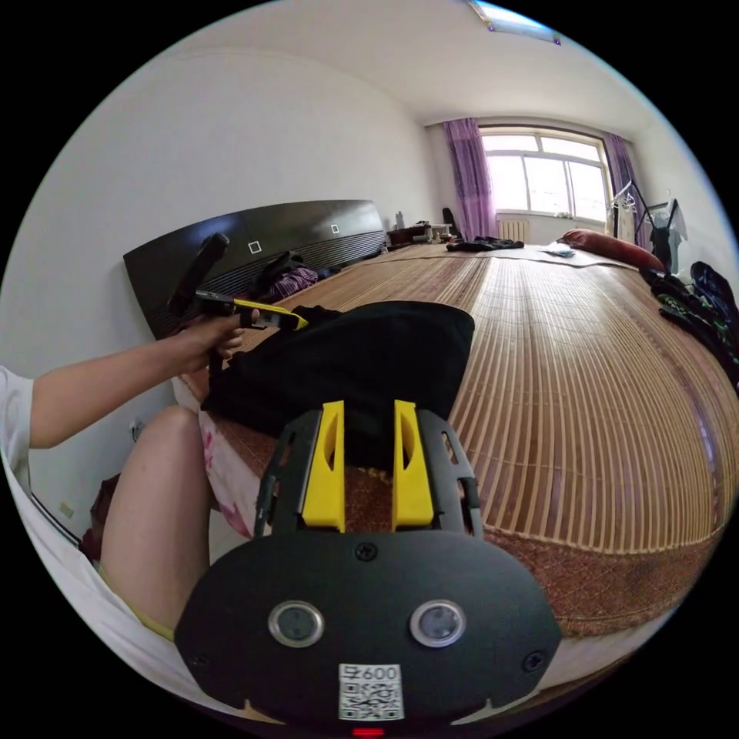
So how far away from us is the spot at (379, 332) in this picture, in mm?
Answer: 277 millimeters from the camera.
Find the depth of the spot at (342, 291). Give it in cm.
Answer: Looks like 76.6 centimeters.
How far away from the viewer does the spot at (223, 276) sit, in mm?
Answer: It's roughly 1039 millimeters from the lens.
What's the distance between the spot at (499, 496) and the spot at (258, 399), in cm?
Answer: About 29.2 centimeters, straight-line.
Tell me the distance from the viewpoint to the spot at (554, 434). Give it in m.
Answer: Roughly 0.159 meters.
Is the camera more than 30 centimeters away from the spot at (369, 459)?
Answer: Nope
